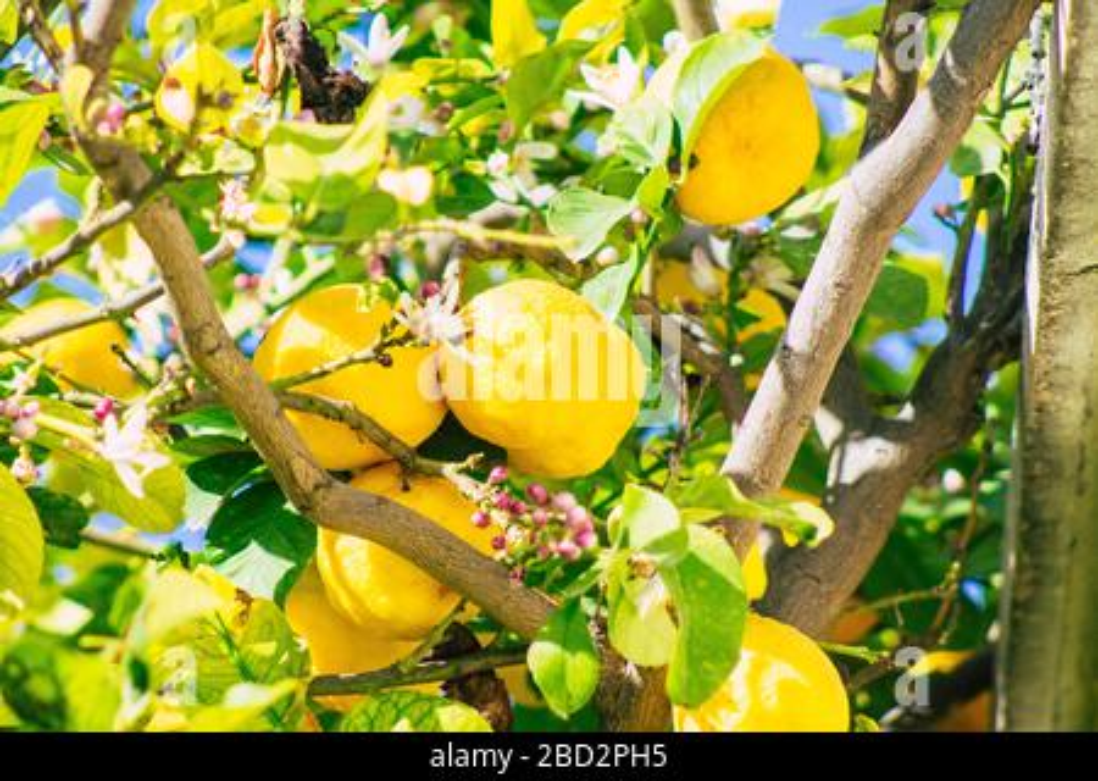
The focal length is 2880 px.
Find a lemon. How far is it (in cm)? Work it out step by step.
Position in the image: (545, 379)
Edge pixels: (467, 311), (618, 442)
Size in the image = sqrt((618 - 467)**2 + (442 - 311)**2) = 200 px
True size ~ 8.1 cm
Depth = focal length * true size / size in the image = 2880 * 8.1 / 200 = 116.6 cm
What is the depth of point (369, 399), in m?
1.167
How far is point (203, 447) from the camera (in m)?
1.231
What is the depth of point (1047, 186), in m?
1.149
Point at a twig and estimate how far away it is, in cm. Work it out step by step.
Position in the image: (416, 674)
Edge pixels: (308, 691), (525, 655)
Size in the image = sqrt((525 - 308)**2 + (691 - 655)**2) = 220 px
True size ~ 9.0 cm
Depth = focal length * true size / size in the image = 2880 * 9.0 / 220 = 117.8 cm
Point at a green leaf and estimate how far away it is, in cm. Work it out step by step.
Position in the image: (703, 618)
Edge pixels: (696, 706), (711, 530)
Size in the image = sqrt((711 - 696)**2 + (706 - 530)**2) = 177 px
True size ~ 6.4 cm
Depth = focal length * true size / size in the image = 2880 * 6.4 / 177 = 104.1 cm
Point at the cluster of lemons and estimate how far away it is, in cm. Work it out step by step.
Position in the image: (411, 408)
Edge pixels: (294, 623), (562, 291)
Size in the image = sqrt((562 - 294)**2 + (623 - 291)**2) = 427 px
True size ~ 17.4 cm
Depth = focal length * true size / size in the image = 2880 * 17.4 / 427 = 117.4 cm
